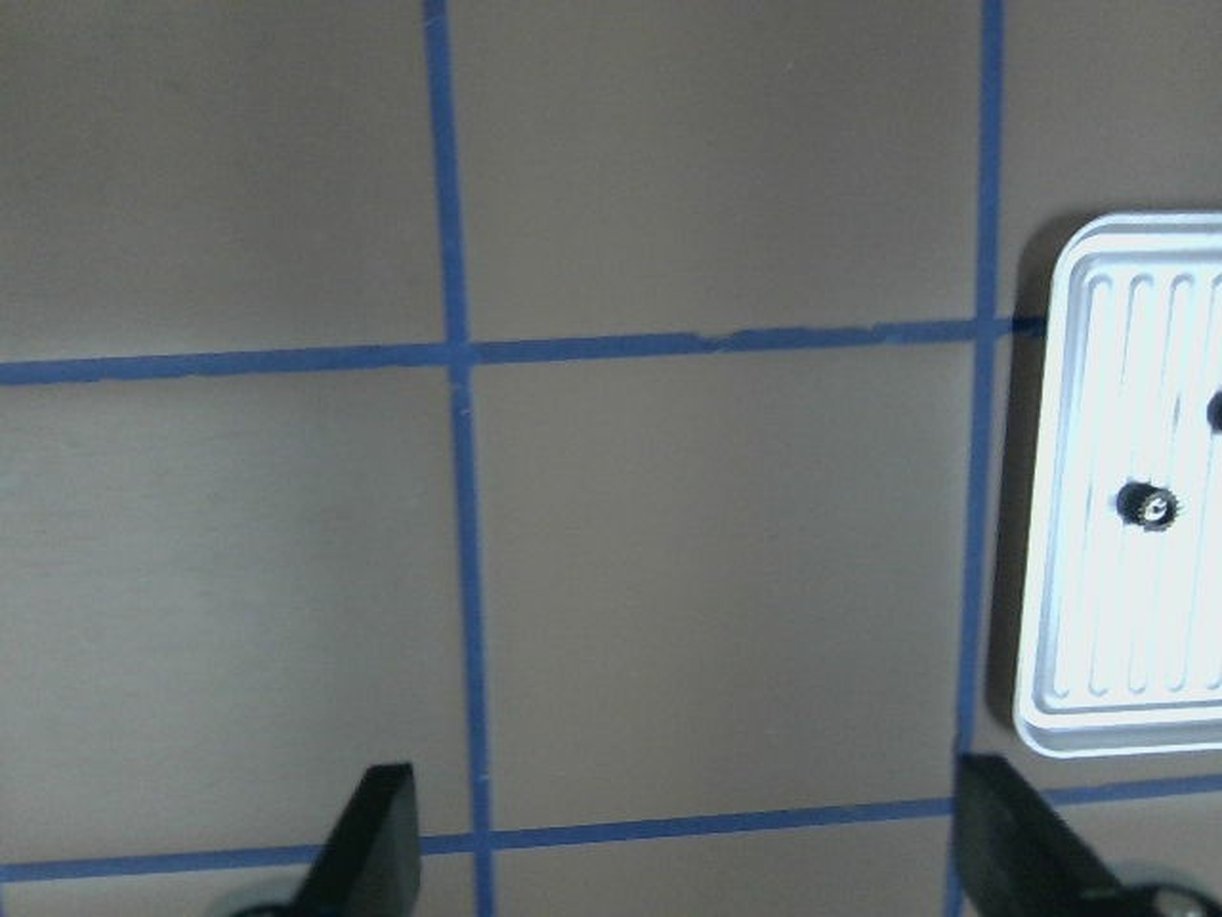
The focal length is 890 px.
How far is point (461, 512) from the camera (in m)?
0.408
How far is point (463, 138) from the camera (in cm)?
37.7
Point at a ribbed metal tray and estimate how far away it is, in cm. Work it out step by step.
Pixel: (1121, 593)
Endpoints: (1117, 214), (1117, 753)
Size in the image = 753 - 214 = 539 px
True size ~ 26.6 cm
Distance = focal length * true size / size in the image = 890 * 26.6 / 539 = 43.9 cm
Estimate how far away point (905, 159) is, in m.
0.390
